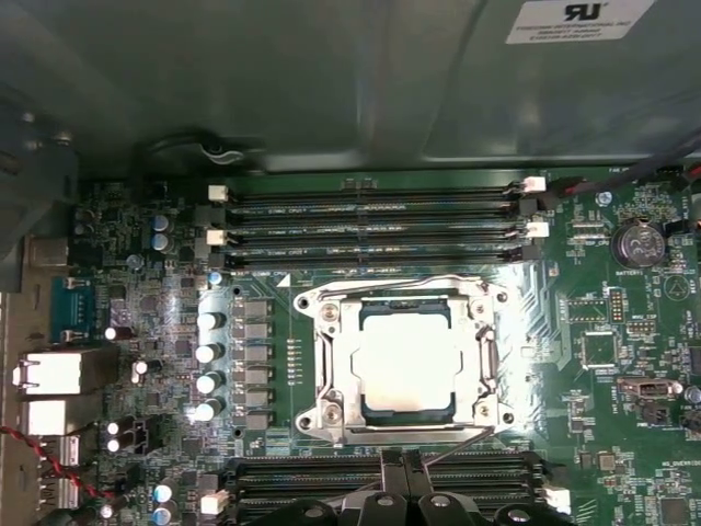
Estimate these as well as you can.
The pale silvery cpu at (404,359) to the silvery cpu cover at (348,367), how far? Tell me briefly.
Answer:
Around 2.6 centimetres.
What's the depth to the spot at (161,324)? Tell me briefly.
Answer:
I'd estimate 20.7 centimetres.
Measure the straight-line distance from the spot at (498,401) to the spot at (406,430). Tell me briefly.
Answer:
My estimate is 4.5 centimetres.
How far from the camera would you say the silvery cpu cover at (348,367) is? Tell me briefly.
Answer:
It's roughly 19.7 centimetres from the lens.
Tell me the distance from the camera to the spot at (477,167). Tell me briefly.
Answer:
It's about 21.0 centimetres away.
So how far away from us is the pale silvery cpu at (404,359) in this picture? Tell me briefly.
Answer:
19.6 centimetres.
